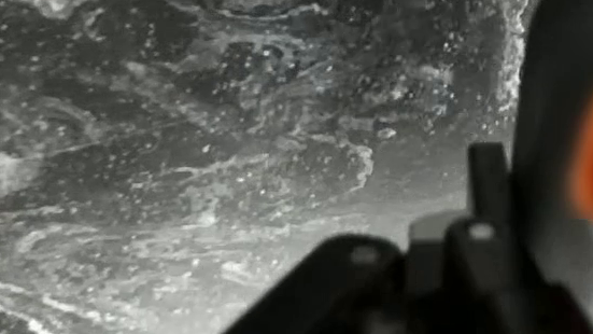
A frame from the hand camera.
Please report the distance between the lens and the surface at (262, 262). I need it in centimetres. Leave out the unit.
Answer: 40.6
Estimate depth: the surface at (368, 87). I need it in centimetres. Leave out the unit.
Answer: 32.9
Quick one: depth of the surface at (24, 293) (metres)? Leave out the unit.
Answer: 0.414
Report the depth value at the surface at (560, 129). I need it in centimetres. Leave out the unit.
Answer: 12.2
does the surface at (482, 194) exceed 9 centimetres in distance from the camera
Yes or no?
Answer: Yes
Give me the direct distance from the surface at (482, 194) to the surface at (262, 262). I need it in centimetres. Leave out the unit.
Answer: 27.3
